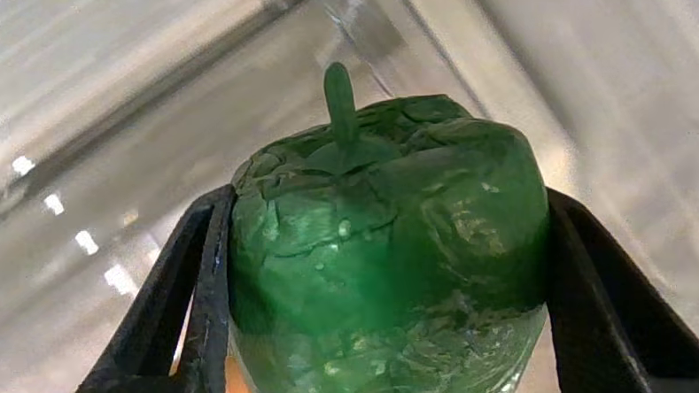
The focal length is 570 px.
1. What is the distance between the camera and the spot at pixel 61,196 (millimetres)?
Approximately 332 millimetres
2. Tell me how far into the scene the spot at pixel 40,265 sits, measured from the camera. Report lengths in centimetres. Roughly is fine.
Approximately 33 centimetres
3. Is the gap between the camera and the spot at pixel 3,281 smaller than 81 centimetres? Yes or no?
Yes
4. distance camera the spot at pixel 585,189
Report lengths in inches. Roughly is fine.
Approximately 10 inches
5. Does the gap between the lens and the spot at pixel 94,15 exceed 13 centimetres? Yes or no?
Yes
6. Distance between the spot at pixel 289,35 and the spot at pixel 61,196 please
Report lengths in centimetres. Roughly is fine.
Approximately 16 centimetres
